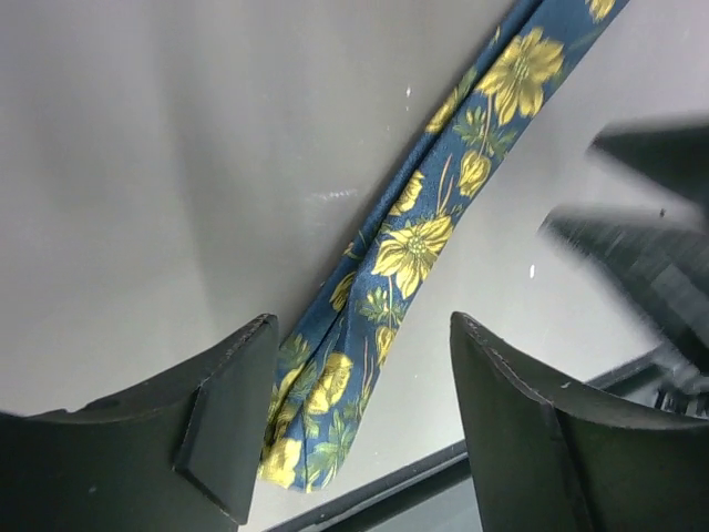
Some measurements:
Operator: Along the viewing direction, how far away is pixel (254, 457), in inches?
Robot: 4.6
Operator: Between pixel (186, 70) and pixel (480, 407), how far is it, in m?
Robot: 0.140
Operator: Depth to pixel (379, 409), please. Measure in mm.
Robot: 250
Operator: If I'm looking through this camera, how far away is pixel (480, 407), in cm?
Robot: 10.9
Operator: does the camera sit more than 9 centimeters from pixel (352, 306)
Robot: Yep
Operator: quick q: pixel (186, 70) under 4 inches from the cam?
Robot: Nope
